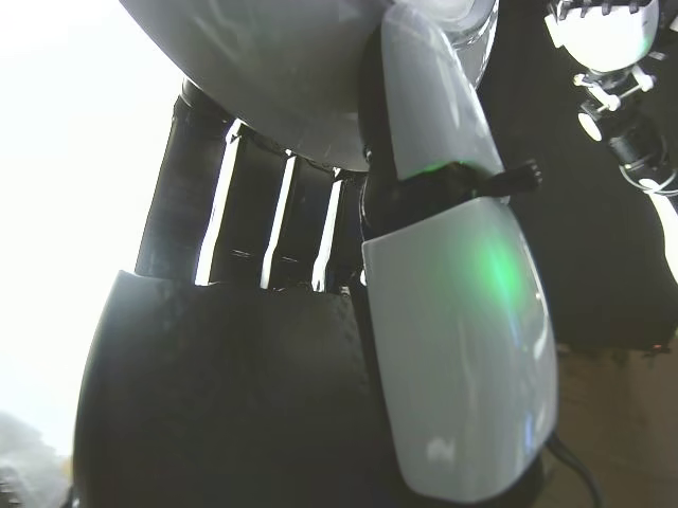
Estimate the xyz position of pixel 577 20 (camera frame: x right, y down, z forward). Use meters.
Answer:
(0.252, -0.285, 0.373)

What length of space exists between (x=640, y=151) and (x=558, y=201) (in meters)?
0.54

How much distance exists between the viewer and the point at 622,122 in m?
0.48

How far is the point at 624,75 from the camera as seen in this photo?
1.364ft

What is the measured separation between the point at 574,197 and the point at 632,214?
0.517 feet

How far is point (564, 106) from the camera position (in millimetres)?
930

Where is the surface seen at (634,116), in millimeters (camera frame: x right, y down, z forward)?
(395, -225, 472)

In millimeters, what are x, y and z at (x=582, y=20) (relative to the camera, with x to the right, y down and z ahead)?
(255, -283, 370)

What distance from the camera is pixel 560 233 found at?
1012 mm

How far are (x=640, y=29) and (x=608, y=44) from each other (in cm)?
3.3

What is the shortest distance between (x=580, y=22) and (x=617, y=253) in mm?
820

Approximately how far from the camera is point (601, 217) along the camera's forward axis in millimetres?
972

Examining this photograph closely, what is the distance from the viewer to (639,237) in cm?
95.6

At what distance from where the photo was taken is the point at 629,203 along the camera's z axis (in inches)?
37.14

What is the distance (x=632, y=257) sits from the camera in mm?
973

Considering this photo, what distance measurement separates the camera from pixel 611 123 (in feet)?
1.58
